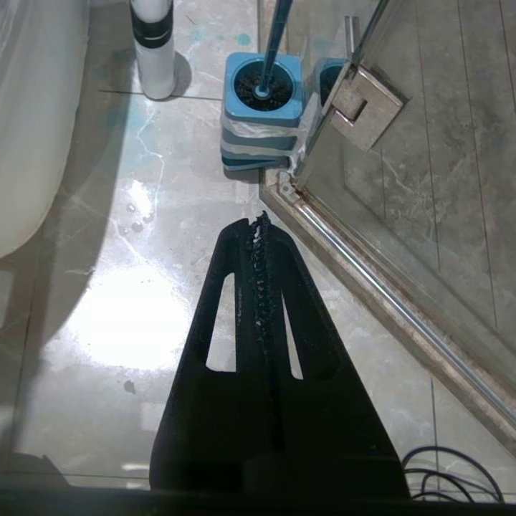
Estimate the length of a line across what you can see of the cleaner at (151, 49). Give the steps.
Actual size ≈ 5.5 cm
Opposite edges: (135, 50), (173, 49)
Apparent size = √((173 − 135)² + (50 − 49)²) = 38 px
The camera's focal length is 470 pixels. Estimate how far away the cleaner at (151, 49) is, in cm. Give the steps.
Distance from the camera = focal length × actual size / apparent size = 470 × 5.5 / 38 = 68.0 cm
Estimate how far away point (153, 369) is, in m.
0.658
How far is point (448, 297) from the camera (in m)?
0.583
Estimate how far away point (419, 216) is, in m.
0.520
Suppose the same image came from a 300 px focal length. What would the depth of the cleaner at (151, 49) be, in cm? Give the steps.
Distance from the camera = focal length × actual size / apparent size = 300 × 5.5 / 38 = 43.4 cm
